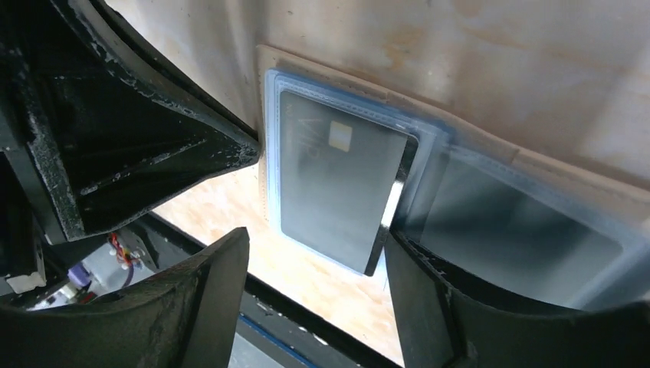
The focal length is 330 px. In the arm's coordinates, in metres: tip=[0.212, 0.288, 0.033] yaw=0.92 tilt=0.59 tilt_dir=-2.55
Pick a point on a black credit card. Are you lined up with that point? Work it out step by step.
Black credit card: at (337, 180)
Where the gripper would land: (335, 210)
Gap right in the image: about 0.000 m
Gap up in the image: about 0.019 m
Image right, in the arm's axes = (cos(yaw), sin(yaw)) = (cos(0.92), sin(0.92)) = (0.606, 0.796)
Image up, in the arm's axes = (-sin(yaw), cos(yaw)) = (-0.796, 0.606)
Move = gap right * image right + gap up * image up = 0.000 * (0.606, 0.796) + 0.019 * (-0.796, 0.606) = (-0.015, 0.012) m
Target = tip + move = (0.212, 0.288) + (-0.015, 0.012) = (0.197, 0.300) m
Distance to move = sqrt((-0.015)^2 + 0.012^2) = 0.019 m
Lined up (within 0.02 m)? 0.019 < 0.02, so yes
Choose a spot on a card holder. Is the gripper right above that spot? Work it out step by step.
Card holder: at (536, 222)
Where the gripper would land: (335, 210)
Gap right in the image: about 0.076 m
Gap up in the image: about 0.032 m (measured in the arm's xy plane; from this camera angle, the point appears below the landing spot)
Image right, in the arm's axes = (cos(yaw), sin(yaw)) = (cos(0.92), sin(0.92)) = (0.606, 0.796)
Image up, in the arm's axes = (-sin(yaw), cos(yaw)) = (-0.796, 0.606)
Move = gap right * image right + gap up * image up = 0.076 * (0.606, 0.796) + 0.032 * (-0.796, 0.606) = (0.021, 0.080) m
Target = tip + move = (0.212, 0.288) + (0.021, 0.080) = (0.233, 0.368) m
Distance to move = sqrt(0.021^2 + 0.080^2) = 0.083 m
Lined up (within 0.02 m)? 0.083 >= 0.02, so no
